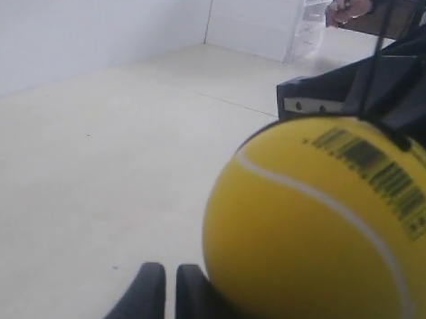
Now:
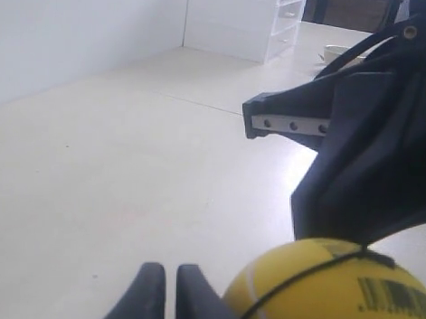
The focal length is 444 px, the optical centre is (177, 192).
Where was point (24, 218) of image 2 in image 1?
[41, 204]
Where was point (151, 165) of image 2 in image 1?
[171, 159]
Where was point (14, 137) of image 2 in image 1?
[33, 124]
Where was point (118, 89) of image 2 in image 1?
[138, 81]
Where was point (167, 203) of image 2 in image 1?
[188, 198]
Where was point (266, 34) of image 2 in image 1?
[291, 34]
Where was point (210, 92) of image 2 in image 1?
[232, 89]
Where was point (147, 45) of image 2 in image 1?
[169, 40]
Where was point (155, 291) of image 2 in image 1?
on the gripper
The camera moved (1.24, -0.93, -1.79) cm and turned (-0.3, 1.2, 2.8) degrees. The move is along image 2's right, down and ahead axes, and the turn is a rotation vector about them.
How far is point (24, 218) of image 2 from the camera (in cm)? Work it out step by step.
In image 1: (41, 204)
Lens distortion: small
Without the rotation = (41, 204) rotated by (0.3, -1.2, -2.8) degrees = (31, 209)
Disparity in y = 209 - 218 = -9 px, too small to triangulate
Estimated depth: about 45.2 cm
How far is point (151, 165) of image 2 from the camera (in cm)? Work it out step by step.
In image 1: (171, 159)
Lens distortion: small
Without the rotation = (171, 159) rotated by (0.3, -1.2, -2.8) degrees = (160, 157)
Disparity in x = 160 - 151 = 9 px, too small to triangulate
Estimated depth: about 57.2 cm
